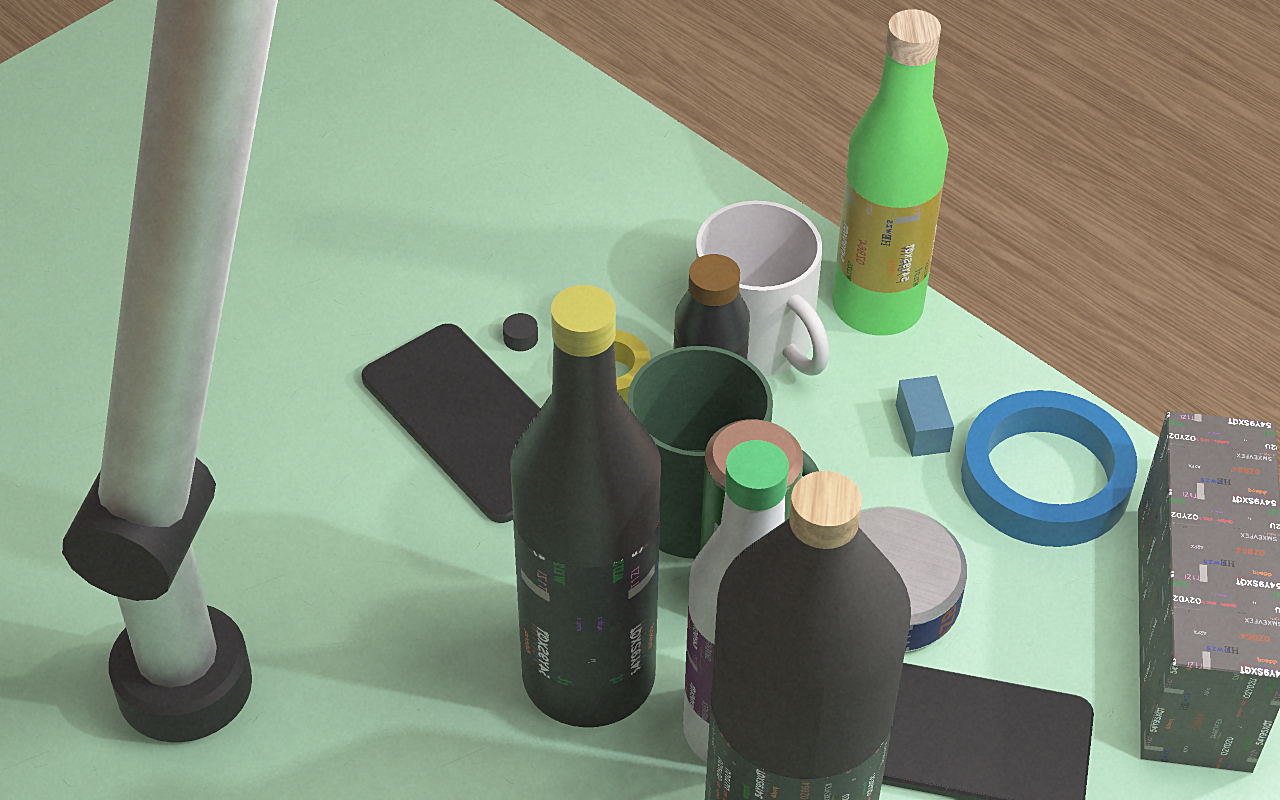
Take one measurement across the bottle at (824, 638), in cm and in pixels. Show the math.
Actual size ≈ 8.5 cm
Edge pixels: (715, 632), (905, 644)
Size in the image = √((905 − 715)² + (644 − 632)²) = 190 px
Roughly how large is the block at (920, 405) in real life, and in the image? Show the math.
Actual size ≈ 4.9 cm
Edge pixels: (912, 378), (936, 453)
Size in the image = √((936 − 912)² + (453 − 378)²) = 79 px
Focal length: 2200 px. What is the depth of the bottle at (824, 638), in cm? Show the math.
Distance from the camera = focal length × actual size ÷ size in the image = 2200 × 8.5 ÷ 190 = 98.4 cm
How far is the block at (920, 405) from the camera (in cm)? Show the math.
Distance from the camera = focal length × actual size ÷ size in the image = 2200 × 4.9 ÷ 79 = 136.5 cm
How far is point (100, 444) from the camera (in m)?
1.356
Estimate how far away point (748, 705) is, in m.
1.001
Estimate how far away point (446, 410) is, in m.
1.366
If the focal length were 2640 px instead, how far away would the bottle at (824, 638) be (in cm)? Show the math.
Distance from the camera = focal length × actual size ÷ size in the image = 2640 × 8.5 ÷ 190 = 118.1 cm
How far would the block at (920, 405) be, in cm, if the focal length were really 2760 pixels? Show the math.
Distance from the camera = focal length × actual size ÷ size in the image = 2760 × 4.9 ÷ 79 = 171.2 cm
